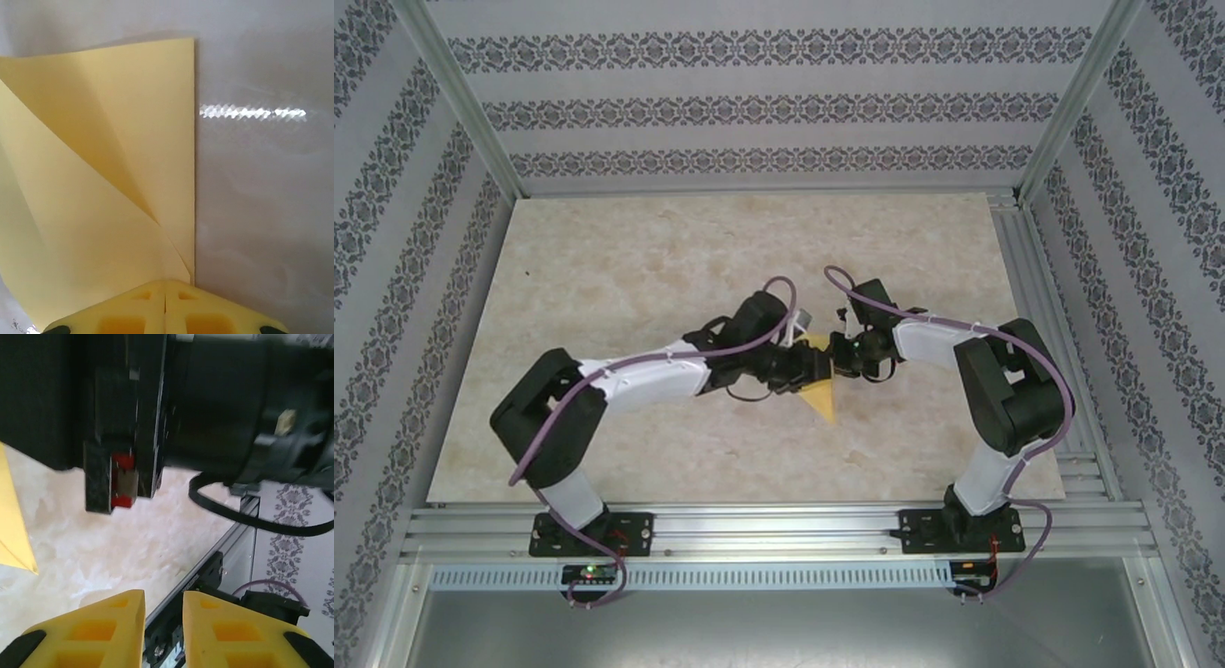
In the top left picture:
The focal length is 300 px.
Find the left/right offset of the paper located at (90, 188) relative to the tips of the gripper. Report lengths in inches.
About 1 inch left, I think.
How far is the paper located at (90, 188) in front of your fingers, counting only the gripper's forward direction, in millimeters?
Still 11 millimeters.
